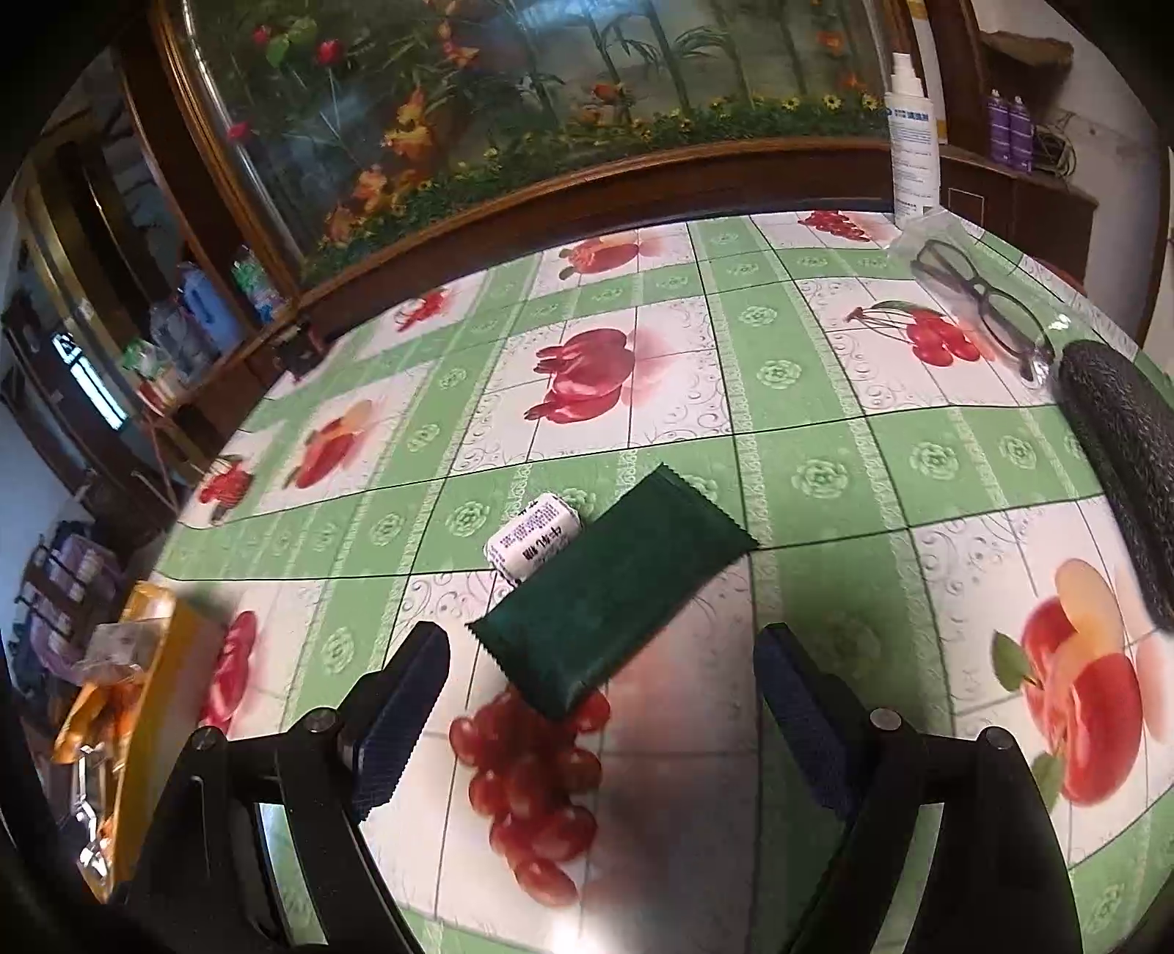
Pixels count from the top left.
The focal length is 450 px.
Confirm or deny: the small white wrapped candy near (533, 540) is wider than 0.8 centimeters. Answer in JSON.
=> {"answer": true}
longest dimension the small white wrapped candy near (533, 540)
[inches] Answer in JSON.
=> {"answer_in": 1.3}
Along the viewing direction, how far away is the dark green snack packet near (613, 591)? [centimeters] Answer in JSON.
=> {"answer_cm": 14.4}
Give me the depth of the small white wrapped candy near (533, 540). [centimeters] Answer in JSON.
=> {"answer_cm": 15.3}
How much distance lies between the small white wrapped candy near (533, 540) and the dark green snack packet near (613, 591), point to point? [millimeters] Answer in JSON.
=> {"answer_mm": 33}
